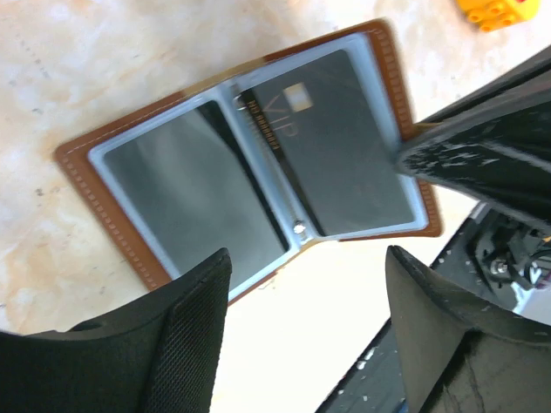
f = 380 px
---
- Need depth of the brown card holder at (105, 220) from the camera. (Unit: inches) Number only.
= 6.6
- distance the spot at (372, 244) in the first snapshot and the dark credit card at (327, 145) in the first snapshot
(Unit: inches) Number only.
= 4.2
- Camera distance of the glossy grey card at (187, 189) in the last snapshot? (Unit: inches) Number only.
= 6.9
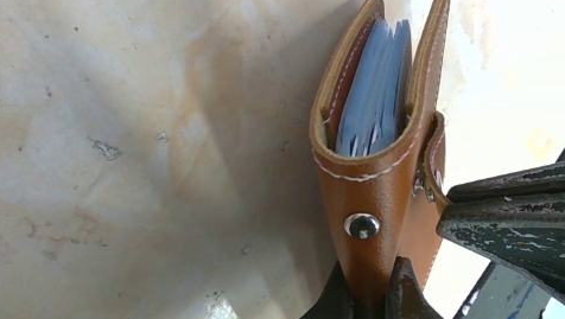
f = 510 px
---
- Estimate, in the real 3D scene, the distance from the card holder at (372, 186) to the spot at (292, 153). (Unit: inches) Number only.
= 2.0
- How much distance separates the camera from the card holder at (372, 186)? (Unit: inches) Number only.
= 3.6
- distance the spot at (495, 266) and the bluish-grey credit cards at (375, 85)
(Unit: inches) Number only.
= 8.0
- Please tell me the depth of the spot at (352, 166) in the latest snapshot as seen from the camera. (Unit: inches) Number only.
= 3.5
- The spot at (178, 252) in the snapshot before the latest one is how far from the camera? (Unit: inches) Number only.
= 7.0
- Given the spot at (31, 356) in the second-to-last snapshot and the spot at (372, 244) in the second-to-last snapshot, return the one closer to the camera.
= spot at (31, 356) in the second-to-last snapshot
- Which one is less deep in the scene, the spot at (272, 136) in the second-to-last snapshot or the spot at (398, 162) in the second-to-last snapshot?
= spot at (398, 162) in the second-to-last snapshot
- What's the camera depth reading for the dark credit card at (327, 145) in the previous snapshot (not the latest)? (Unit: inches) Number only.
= 6.5
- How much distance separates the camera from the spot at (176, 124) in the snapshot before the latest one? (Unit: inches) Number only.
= 6.6
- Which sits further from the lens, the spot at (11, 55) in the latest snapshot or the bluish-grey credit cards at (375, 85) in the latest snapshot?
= bluish-grey credit cards at (375, 85) in the latest snapshot
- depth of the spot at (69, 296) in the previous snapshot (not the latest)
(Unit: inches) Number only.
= 6.6
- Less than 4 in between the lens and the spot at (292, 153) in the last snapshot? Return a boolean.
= false
